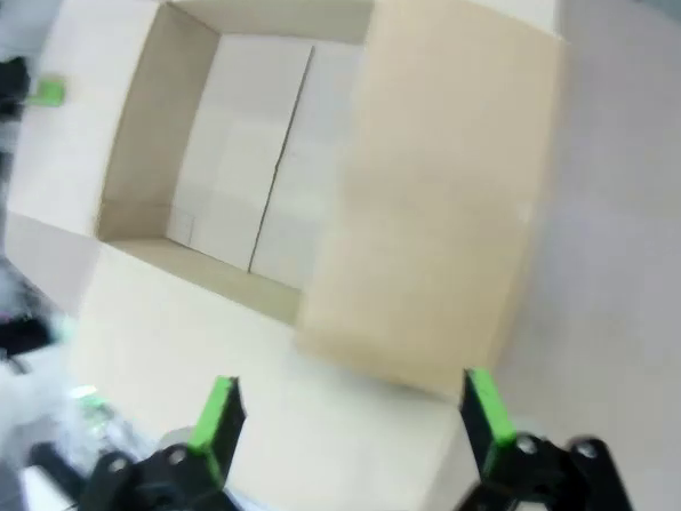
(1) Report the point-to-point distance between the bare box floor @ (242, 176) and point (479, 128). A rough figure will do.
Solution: approximately 262 millimetres
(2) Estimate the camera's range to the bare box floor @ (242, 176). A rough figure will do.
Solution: approximately 403 millimetres
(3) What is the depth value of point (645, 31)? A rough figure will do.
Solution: approximately 252 millimetres
